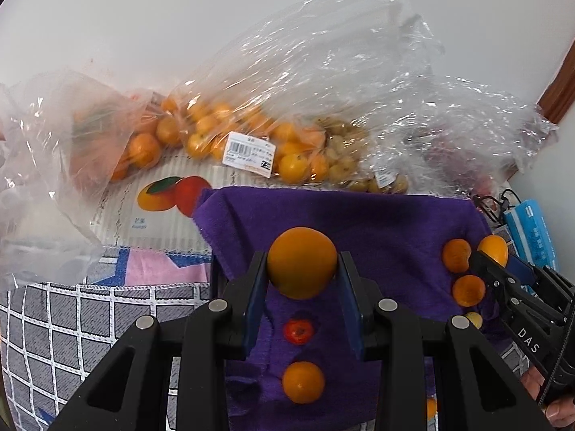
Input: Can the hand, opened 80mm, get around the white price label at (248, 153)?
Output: yes
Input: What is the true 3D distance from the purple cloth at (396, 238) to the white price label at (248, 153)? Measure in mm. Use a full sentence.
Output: The purple cloth at (396, 238) and the white price label at (248, 153) are 184mm apart.
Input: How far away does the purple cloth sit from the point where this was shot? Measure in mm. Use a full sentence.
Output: The depth of the purple cloth is 257mm.
